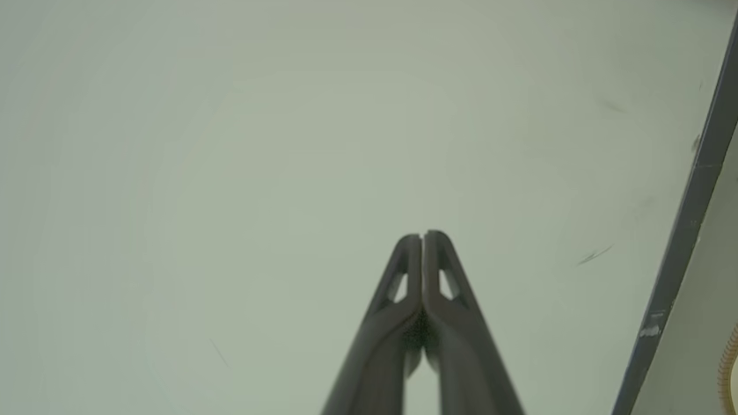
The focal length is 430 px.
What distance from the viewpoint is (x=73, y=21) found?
434 millimetres

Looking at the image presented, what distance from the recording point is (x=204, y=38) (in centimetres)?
45.5

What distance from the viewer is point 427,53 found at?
0.489m

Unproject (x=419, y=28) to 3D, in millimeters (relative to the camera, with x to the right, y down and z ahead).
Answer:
(53, -192, 478)

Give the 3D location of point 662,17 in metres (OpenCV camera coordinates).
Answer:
(0.342, -0.224, 0.497)

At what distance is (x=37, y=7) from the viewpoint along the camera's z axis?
42.5 centimetres

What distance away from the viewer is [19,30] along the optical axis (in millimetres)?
430

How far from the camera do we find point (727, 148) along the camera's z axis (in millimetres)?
510

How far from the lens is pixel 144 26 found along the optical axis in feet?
1.458

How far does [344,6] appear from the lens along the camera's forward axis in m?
0.462

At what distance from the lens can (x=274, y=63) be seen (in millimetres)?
472

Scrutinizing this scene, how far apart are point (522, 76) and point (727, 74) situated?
0.248 m

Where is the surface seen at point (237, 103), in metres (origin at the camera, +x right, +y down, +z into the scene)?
(-0.139, -0.111, 0.481)
